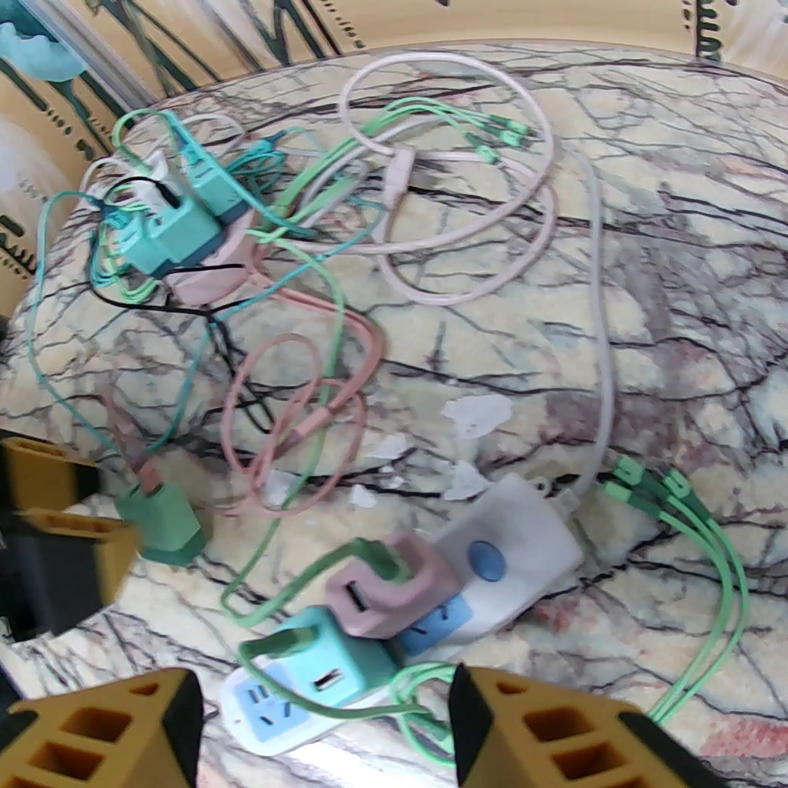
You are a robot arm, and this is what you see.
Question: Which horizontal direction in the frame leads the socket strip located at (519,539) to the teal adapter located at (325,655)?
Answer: left

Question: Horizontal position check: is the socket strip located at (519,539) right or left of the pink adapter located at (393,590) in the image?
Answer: right

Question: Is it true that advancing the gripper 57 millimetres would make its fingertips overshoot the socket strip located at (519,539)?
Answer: no

